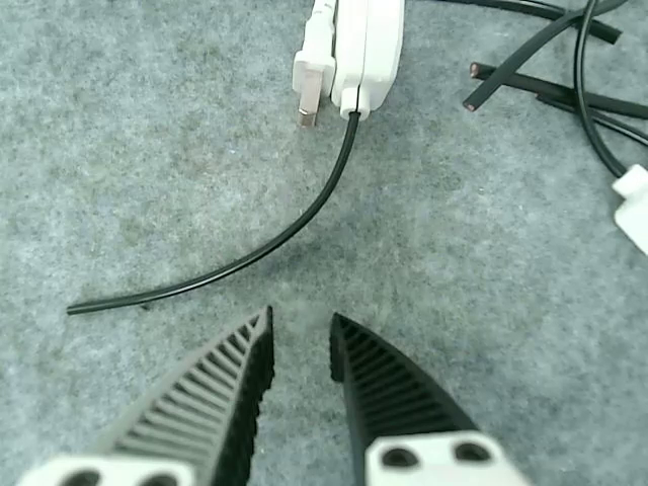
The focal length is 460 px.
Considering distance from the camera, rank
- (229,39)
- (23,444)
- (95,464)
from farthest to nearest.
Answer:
1. (229,39)
2. (23,444)
3. (95,464)

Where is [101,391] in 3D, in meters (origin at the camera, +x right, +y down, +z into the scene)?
(-0.061, 0.044, 0.132)

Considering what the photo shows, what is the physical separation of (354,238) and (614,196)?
0.084 meters

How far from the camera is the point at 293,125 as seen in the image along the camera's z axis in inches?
5.76

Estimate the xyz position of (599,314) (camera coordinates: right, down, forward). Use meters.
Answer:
(0.086, 0.023, 0.139)

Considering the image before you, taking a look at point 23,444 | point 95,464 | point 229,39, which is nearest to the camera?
point 95,464

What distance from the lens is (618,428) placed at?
0.435 feet

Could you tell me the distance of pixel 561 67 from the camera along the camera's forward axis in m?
0.154

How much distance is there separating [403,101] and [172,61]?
76mm

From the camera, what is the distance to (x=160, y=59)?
0.493 ft

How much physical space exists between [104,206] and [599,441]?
0.161 metres

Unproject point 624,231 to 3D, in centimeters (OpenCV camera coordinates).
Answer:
(9.6, -0.2, 14.3)

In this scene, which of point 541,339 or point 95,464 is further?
point 541,339

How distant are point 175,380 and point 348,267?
63 mm

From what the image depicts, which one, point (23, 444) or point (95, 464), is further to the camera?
point (23, 444)

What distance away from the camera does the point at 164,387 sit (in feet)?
0.300

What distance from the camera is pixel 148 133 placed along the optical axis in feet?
0.475

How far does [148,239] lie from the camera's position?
0.139 meters

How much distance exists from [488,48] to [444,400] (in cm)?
12.0

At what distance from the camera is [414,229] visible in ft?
0.465

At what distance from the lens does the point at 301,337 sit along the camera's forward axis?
0.444ft

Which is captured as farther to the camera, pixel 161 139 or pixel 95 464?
pixel 161 139
